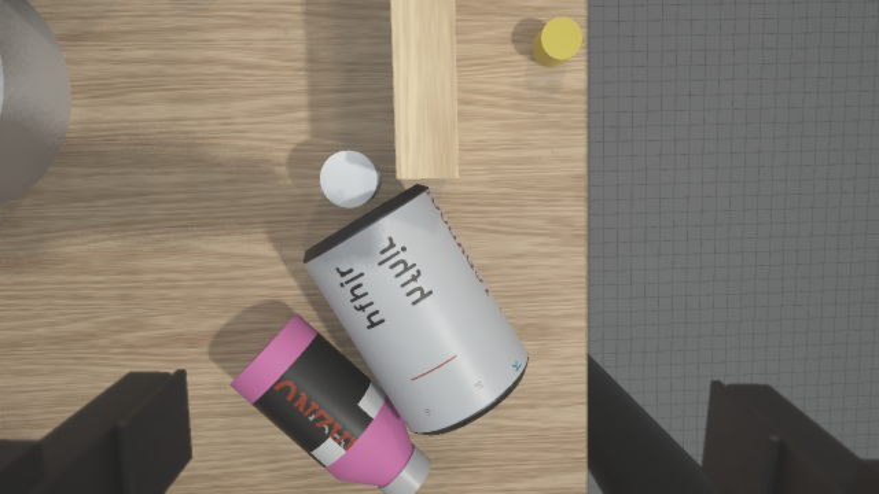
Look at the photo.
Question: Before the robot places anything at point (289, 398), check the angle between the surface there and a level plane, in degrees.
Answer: 3 degrees.

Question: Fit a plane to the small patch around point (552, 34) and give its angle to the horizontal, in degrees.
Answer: 0 degrees.

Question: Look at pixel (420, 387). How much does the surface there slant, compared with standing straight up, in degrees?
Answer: 66 degrees.

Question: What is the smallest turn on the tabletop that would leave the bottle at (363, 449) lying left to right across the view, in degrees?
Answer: 44 degrees.

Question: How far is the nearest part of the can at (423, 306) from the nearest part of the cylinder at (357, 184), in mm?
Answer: 5 mm.

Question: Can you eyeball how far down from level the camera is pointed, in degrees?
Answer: 83 degrees.

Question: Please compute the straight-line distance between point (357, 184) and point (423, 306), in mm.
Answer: 71 mm.

